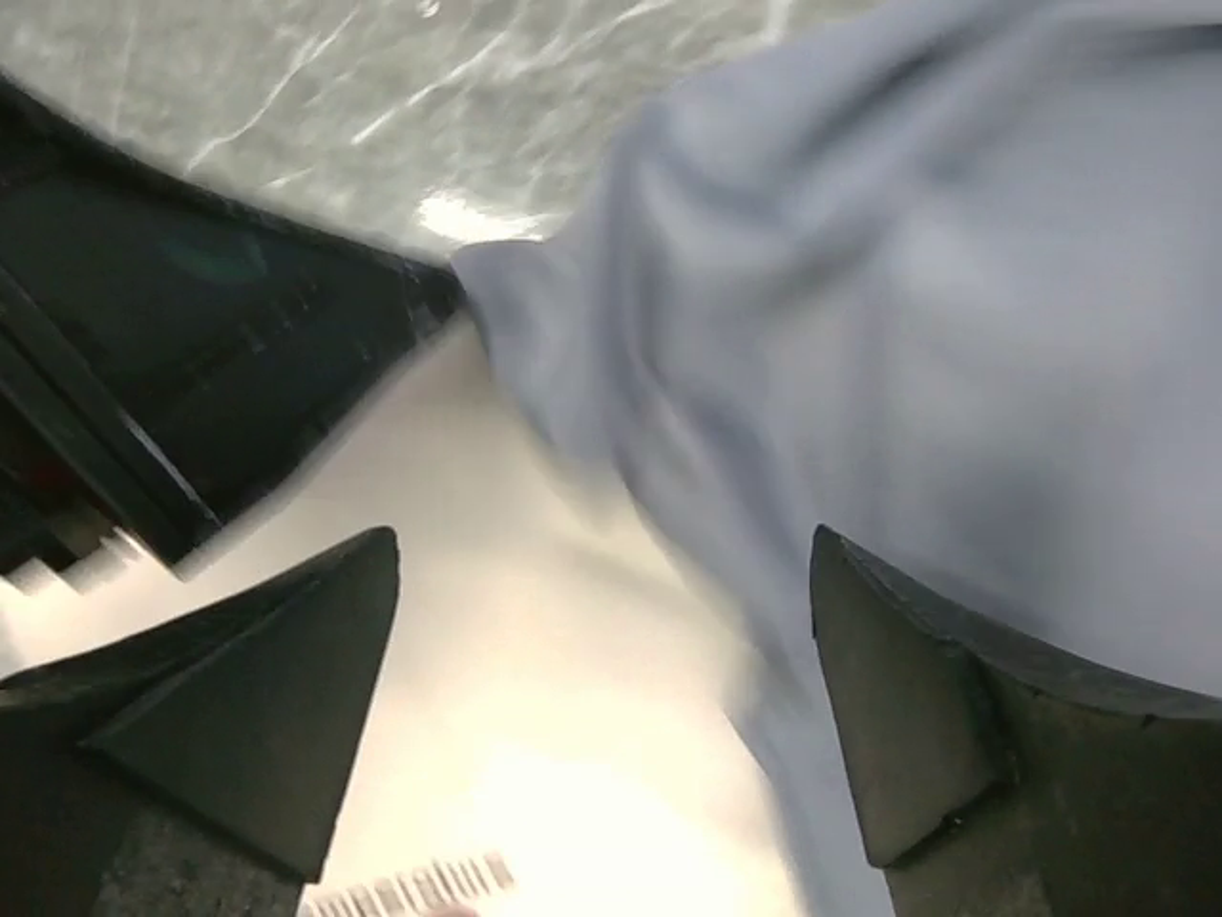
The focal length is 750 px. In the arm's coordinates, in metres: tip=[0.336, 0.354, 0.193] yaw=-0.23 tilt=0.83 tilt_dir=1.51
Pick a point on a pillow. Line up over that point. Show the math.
Pillow: pixel (535, 746)
Going straight down, the gripper lands at: (666, 492)
Gap right in the picture ≈ -0.044 m
Gap up in the picture ≈ -0.088 m
Picture right, in the arm's axes = (cos(yaw), sin(yaw)) = (cos(-0.23), sin(-0.23)) = (0.974, -0.228)
Picture up, in the arm's axes = (-sin(yaw), cos(yaw)) = (0.228, 0.974)
Move = gap right × picture right + gap up × picture up = -0.044 × (0.974, -0.228) + (-0.088) × (0.228, 0.974) = (-0.063, -0.076) m
Target = tip + move = (0.336, 0.354) + (-0.063, -0.076) = (0.273, 0.278) m
Length of the move = √((-0.063)² + (-0.076)²) = 0.099 m
Lined up already (within 0.02 m)? 0.099 ≥ 0.02, so no
